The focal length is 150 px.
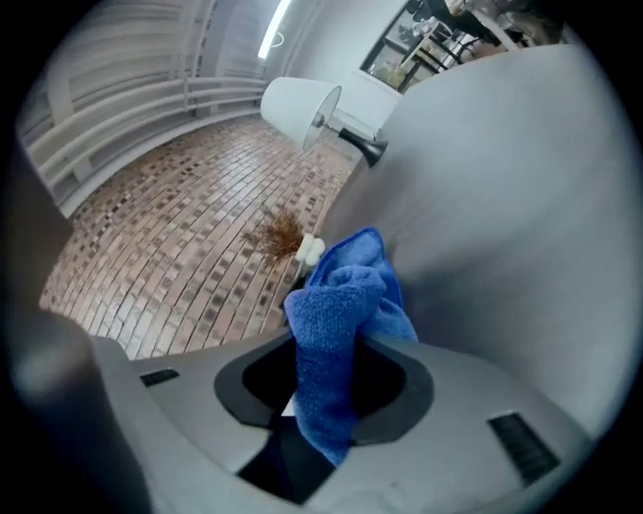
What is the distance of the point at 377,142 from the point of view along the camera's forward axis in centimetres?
36.9

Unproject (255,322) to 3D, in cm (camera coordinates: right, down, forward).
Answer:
(-27.7, 28.4, 57.2)

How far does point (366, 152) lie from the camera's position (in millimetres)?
392

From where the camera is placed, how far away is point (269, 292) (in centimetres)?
66.0

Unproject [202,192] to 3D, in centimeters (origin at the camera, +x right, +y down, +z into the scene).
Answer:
(-74.0, -38.8, 75.4)

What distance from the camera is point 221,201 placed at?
2.572 ft

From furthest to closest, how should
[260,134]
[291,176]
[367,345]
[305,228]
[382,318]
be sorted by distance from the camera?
1. [260,134]
2. [291,176]
3. [305,228]
4. [382,318]
5. [367,345]

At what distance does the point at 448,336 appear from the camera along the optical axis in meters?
0.073

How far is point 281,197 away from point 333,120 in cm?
273.9

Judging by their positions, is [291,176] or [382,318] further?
[291,176]

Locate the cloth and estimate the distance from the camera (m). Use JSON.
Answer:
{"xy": [343, 301], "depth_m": 0.085}

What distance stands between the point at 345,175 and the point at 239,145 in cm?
115.3

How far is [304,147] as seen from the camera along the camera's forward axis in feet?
1.257

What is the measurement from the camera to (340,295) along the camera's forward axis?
87 millimetres

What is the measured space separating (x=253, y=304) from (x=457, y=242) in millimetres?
687

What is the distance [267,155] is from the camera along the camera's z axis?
1224 millimetres

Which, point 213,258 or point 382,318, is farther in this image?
point 213,258

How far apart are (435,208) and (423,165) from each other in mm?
92
